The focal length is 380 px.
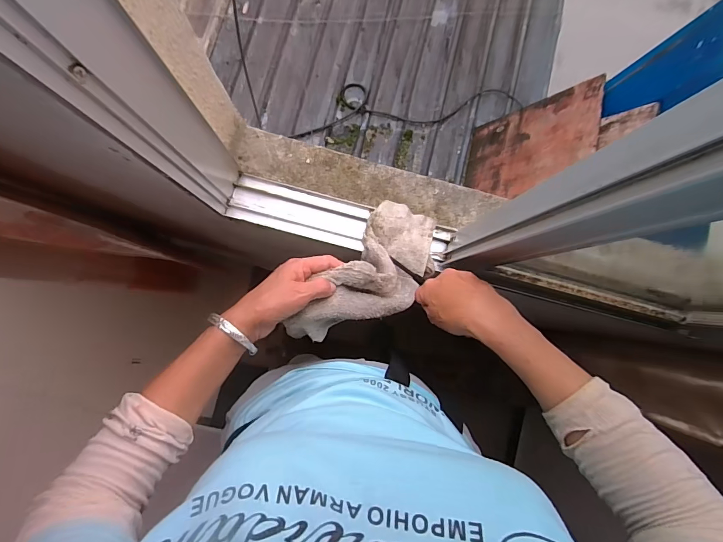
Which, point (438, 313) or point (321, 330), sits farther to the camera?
point (321, 330)

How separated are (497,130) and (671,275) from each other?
1776 millimetres

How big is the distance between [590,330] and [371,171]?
2.097ft

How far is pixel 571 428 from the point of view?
308 mm

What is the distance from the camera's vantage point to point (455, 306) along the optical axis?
38.1 centimetres

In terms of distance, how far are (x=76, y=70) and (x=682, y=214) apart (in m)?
0.356

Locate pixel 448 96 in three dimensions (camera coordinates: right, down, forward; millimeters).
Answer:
(535, -1065, 2362)

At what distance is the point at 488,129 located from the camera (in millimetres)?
2233

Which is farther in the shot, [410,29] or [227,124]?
[410,29]

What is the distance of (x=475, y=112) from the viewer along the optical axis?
92.71 inches

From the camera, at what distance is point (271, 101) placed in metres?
2.308

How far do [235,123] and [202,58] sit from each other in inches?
5.41

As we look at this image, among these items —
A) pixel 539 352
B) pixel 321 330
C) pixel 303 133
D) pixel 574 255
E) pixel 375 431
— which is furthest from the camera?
pixel 303 133

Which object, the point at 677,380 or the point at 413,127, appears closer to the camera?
the point at 677,380

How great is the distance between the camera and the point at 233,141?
0.555m

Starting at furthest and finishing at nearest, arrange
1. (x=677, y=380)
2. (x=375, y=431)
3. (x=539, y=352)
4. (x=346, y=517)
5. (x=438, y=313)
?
(x=677, y=380) → (x=438, y=313) → (x=539, y=352) → (x=375, y=431) → (x=346, y=517)

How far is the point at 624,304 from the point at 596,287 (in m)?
0.053

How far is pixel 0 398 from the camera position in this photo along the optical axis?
59.49 inches

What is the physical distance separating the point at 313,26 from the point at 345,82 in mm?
432

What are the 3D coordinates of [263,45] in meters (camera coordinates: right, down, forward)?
(-0.595, -1.368, 2.370)

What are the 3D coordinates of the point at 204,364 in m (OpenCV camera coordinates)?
(-0.150, 0.089, 0.366)

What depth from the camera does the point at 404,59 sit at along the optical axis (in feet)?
7.918

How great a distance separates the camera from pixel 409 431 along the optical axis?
297mm
